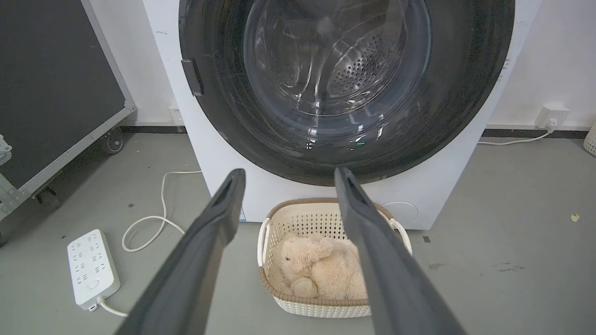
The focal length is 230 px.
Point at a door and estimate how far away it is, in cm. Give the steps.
Pixel: (447, 107)
Opposite edges: (195, 93), (489, 93)
Size in pixels = 489 - 195 = 294 px
Actual size ≈ 47.6 cm
Depth = focal length × actual size / size in pixels = 230 × 47.6 / 294 = 37.2 cm
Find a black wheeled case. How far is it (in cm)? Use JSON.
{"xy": [51, 88], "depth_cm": 74.3}
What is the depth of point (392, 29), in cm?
37.2
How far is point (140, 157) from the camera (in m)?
1.051
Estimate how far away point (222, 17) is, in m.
0.348
